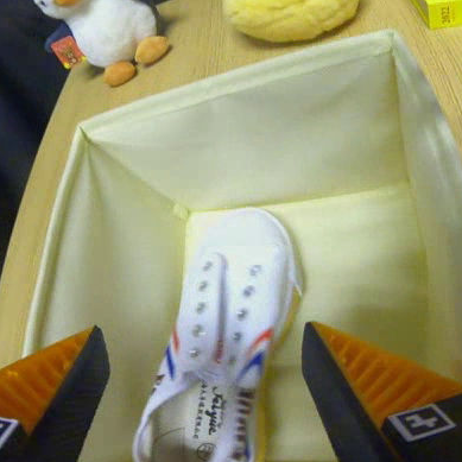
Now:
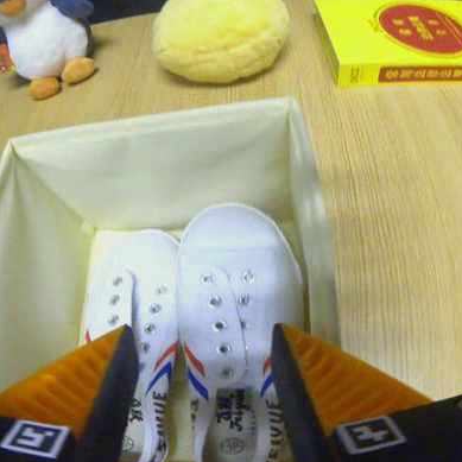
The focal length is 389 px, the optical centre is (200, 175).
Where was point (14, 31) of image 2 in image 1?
[77, 20]
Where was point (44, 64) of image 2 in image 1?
[114, 48]
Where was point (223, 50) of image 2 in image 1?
[300, 3]
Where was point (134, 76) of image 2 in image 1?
[211, 47]
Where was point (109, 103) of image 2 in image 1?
[190, 77]
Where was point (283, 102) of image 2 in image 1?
[383, 36]
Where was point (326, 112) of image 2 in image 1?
[424, 55]
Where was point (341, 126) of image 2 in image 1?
[443, 70]
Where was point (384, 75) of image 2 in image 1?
out of view
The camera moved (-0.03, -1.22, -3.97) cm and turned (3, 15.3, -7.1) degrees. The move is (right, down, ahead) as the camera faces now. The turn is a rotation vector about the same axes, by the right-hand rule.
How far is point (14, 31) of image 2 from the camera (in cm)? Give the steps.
Same point in image 1: (77, 20)
Lens distortion: too large to triangulate
Estimated depth ~ 46.9 cm
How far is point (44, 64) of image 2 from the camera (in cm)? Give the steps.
Same point in image 1: (114, 48)
Lens distortion: too large to triangulate
Estimated depth ~ 51.0 cm
